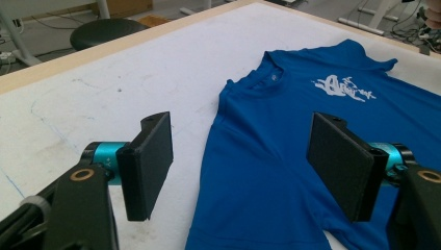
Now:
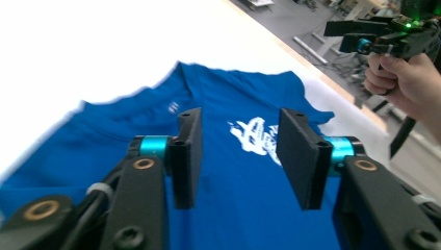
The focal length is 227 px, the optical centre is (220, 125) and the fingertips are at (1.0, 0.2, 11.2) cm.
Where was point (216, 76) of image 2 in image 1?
[292, 55]
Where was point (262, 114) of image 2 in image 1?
[334, 72]
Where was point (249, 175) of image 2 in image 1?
[337, 108]
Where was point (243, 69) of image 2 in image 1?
[310, 46]
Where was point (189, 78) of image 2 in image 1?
[275, 60]
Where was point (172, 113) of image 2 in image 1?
[274, 80]
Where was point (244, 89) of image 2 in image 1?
[315, 59]
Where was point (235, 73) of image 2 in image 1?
[305, 50]
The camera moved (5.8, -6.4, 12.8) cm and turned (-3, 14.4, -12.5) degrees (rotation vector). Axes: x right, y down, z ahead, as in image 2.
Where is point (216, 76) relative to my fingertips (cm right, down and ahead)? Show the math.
Match in image 1: (292, 55)
Lens distortion: small
With the camera's turn undone = (292, 55) rotated by (3, -14.4, 12.5) degrees = (248, 57)
Shift in x = 248 − 216 = 32 px
Pixels from centre = 248 − 220 = 28 px
Depth = (focal length × move right − pixels from centre × move ahead) / shift = (227 × 5.8 − 28 × 12.8) / 32 = (1316.6 − 358.4) / 32 = 958.2 / 32 = 29.9 cm
Right of the camera = (x − centre x) × depth / focal length = (216 − 220) × 29.9 / 227 = -0.5 cm
Down from the camera = (y − centre y) × depth / focal length = (76 − 125) × 29.9 / 227 = -6.5 cm
Offset = (right, down, depth) − fingertips = (-0.5, -6.5, 29.9) − (1.0, 0.2, 11.2) = (-1.5, -6.7, 18.7) cm
Between the fingers? no
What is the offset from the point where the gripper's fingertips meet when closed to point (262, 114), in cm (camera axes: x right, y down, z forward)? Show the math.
Match in image 1: (334, 72)
Lens distortion: small
With the camera's turn undone = (334, 72) rotated by (3, -14.4, 12.5) degrees = (279, 83)
Shift in y = 83 − 114 = -31 px
Pixels from centre = 83 − 125 = -42 px
Depth = (focal length × move down − pixels from centre × move ahead) / shift = (227 × (-6.4) − (-42) × 12.8) / (-31) = (-1452.8 − (-537.6)) / (-31) = -915.2 / (-31) = 29.5 cm
Right of the camera = (x − centre x) × depth / focal length = (262 − 220) × 29.5 / 227 = 5.5 cm
Down from the camera = (y − centre y) × depth / focal length = (114 − 125) × 29.5 / 227 = -1.4 cm
Offset = (right, down, depth) − fingertips = (5.5, -1.4, 29.5) − (1.0, 0.2, 11.2) = (4.5, -1.6, 18.3) cm
Between the fingers? no
